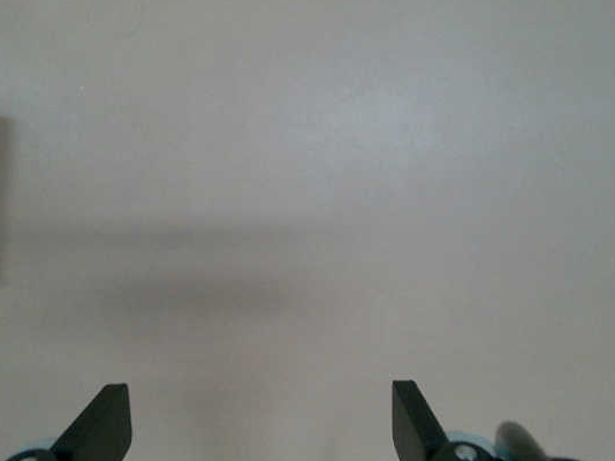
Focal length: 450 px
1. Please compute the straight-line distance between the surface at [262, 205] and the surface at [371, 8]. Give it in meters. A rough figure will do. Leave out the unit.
0.30
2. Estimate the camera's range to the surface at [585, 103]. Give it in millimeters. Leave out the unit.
603
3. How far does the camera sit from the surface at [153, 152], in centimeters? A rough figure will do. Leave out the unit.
62
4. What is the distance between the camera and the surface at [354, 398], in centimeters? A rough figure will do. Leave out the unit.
67
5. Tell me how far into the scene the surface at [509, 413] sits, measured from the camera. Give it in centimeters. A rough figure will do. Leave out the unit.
67
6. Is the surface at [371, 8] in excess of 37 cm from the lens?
Yes.
